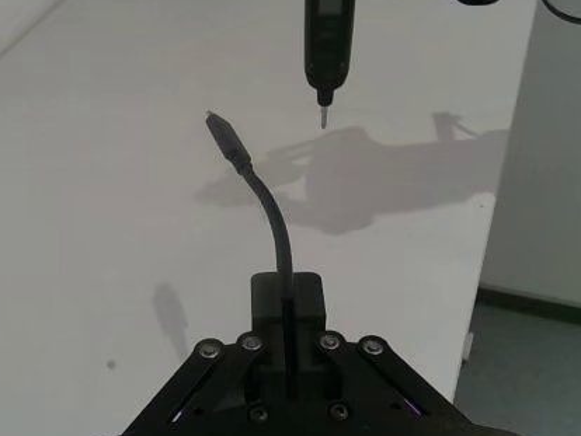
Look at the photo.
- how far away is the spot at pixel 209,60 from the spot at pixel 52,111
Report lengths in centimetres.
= 15.1
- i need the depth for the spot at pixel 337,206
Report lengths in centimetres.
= 35.6
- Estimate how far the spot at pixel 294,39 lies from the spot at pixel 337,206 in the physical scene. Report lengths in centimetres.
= 22.6
